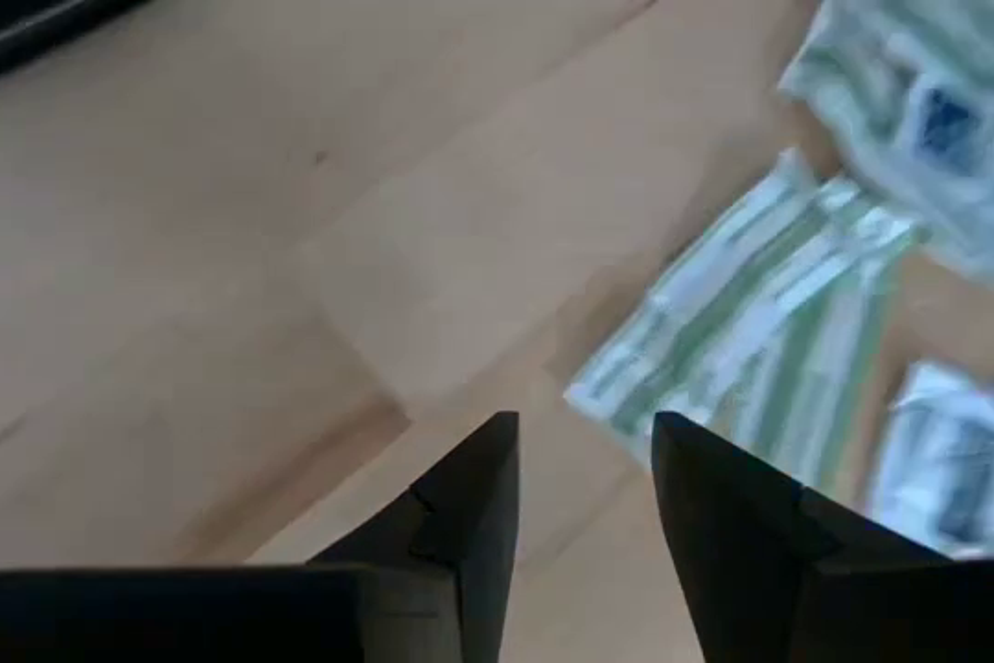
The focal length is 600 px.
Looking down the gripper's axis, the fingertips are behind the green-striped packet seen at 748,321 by 0.045 m.
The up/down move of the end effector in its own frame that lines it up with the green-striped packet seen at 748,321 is 0.005 m up.
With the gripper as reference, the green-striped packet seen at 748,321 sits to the right.
